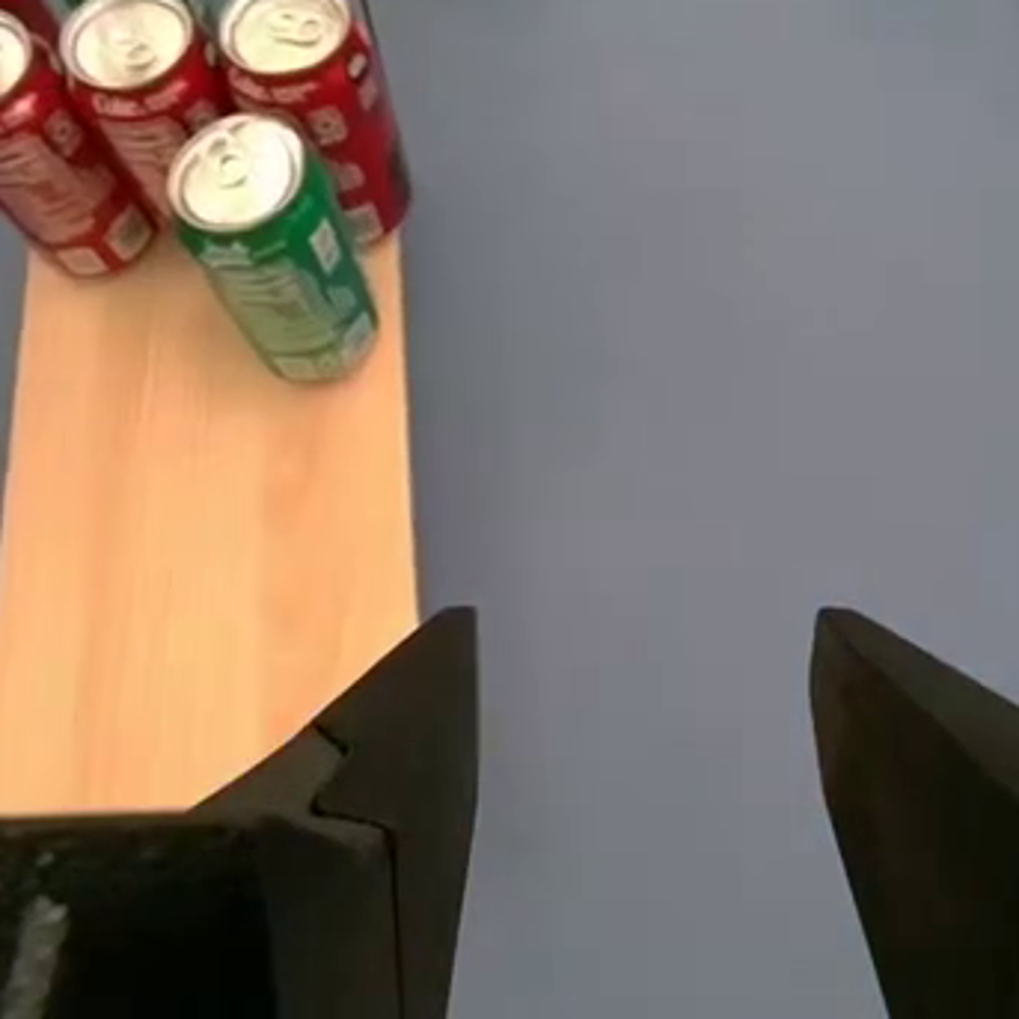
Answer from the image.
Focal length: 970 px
How far is the green aluminium soda can at [251, 191] from me, looking through this camera (centimetres)? Use a full sentence.
Answer: In this image, the depth of the green aluminium soda can at [251, 191] is roughly 37.0 centimetres.
Can you estimate how wide the green aluminium soda can at [251, 191] actually is (centimetres)? Use a full sentence.
Answer: The green aluminium soda can at [251, 191] is roughly 6.0 centimetres across.
The length of the green aluminium soda can at [251, 191] is what (centimetres)? Use a full sentence.
Answer: The estimated length of the green aluminium soda can at [251, 191] is 12.8 centimetres.
